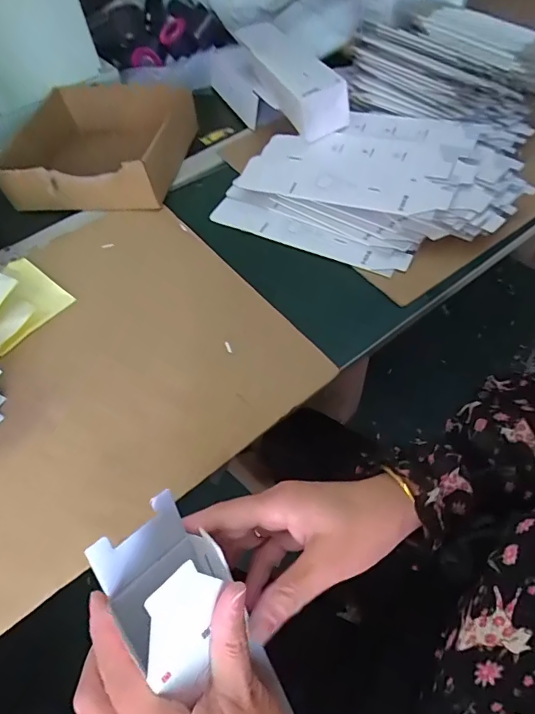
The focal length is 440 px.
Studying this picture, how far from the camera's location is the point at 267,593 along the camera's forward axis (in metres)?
0.275

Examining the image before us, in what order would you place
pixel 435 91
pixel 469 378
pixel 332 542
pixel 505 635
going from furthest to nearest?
pixel 469 378 > pixel 435 91 > pixel 332 542 > pixel 505 635

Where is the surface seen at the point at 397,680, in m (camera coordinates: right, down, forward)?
(0.109, 0.273, 0.375)

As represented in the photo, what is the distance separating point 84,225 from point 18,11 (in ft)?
1.225

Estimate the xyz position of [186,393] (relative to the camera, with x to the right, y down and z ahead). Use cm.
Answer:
(-8.5, 3.8, 46.4)

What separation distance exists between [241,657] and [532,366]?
52.12 inches

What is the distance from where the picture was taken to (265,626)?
267mm

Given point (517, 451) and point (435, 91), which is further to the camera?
point (435, 91)

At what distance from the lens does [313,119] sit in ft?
1.944

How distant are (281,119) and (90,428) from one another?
0.535 meters

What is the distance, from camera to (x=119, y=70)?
827mm

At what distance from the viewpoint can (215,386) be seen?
1.535ft

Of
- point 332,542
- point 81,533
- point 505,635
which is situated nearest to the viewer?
point 505,635

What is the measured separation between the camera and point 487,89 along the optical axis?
579mm

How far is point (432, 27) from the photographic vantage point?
2.209 ft

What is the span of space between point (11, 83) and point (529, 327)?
56.20 inches

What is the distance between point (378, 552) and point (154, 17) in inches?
46.88

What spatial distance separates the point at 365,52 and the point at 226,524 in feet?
2.299

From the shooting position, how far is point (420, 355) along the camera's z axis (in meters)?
1.250

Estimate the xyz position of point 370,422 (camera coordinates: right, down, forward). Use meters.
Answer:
(0.276, 0.176, 1.193)

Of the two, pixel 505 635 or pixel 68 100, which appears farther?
pixel 68 100

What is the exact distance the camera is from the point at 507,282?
1.395m
